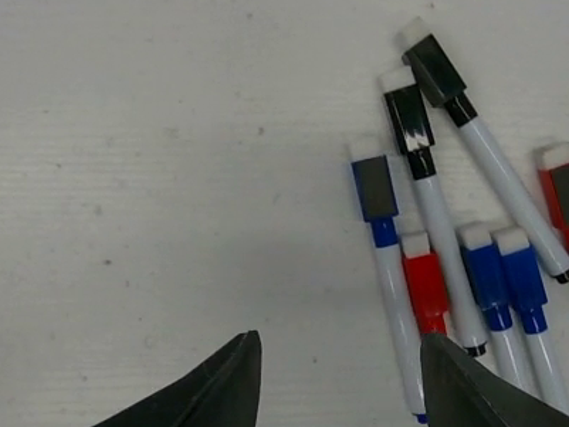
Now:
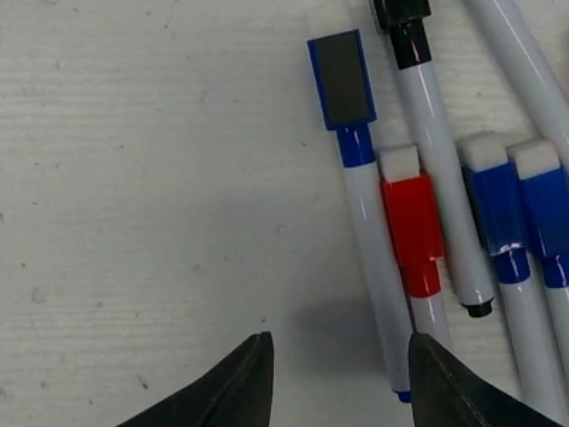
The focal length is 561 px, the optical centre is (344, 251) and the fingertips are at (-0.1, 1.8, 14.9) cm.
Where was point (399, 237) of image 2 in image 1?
[416, 297]
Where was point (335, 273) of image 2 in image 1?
[369, 324]
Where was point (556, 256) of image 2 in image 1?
[531, 310]
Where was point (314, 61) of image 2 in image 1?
[355, 176]
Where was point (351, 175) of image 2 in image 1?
[380, 253]
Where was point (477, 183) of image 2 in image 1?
[471, 258]
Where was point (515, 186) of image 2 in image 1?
[498, 260]
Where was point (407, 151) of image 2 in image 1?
[421, 235]
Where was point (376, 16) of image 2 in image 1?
[398, 145]
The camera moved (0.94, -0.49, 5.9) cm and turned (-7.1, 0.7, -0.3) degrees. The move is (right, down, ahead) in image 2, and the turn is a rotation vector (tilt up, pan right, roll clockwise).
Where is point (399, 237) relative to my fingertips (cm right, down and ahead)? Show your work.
Match in image 1: (416, 297)
Lens distortion: small
With the camera's turn undone = (416, 297) rotated by (7.1, -0.7, 0.3) degrees = (409, 228)
Parallax in x = 409 - 399 = 10 px
Pixels from centre = 409 - 344 = 65 px
Depth = (focal length * move right - pixels from centre * move ahead) / parallax = (561 * 0.94 - 65 * 5.9) / 10 = (527.34 - 383.5) / 10 = 143.84 / 10 = 14.4 cm
Right of the camera = (x - centre x) * depth / focal length = (399 - 344) * 14.4 / 561 = 1.4 cm
Down from the camera = (y - centre y) * depth / focal length = (237 - 251) * 14.4 / 561 = -0.4 cm
Offset = (right, down, depth) - fingertips = (1.4, -0.4, 14.4) - (-0.1, 1.8, 14.9) = (1.5, -2.2, -0.5) cm
If I closed now, would that point be between the fingertips? no
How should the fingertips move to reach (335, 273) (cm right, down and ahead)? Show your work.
Match in image 1: (369, 324)
Lens distortion: small
With the camera's turn undone = (369, 324) rotated by (7.1, -0.7, 0.3) degrees = (362, 254)
Parallax in x = 362 - 335 = 27 px
Pixels from centre = 362 - 344 = 18 px
Depth = (focal length * move right - pixels from centre * move ahead) / parallax = (561 * 0.94 - 18 * 5.9) / 27 = (527.34 - 106.2) / 27 = 421.14 / 27 = 15.6 cm
Right of the camera = (x - centre x) * depth / focal length = (335 - 344) * 15.6 / 561 = -0.3 cm
Down from the camera = (y - centre y) * depth / focal length = (273 - 251) * 15.6 / 561 = 0.6 cm
Offset = (right, down, depth) - fingertips = (-0.3, 0.6, 15.6) - (-0.1, 1.8, 14.9) = (-0.2, -1.2, 0.7) cm
If I closed now, would that point be between the fingertips? maybe
